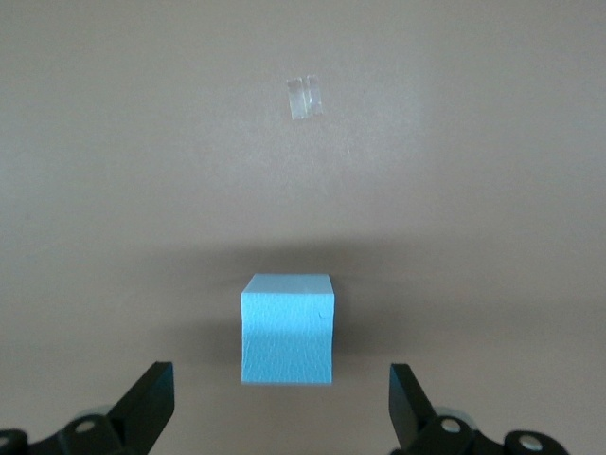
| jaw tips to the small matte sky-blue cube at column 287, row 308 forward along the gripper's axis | 0.039 meters |
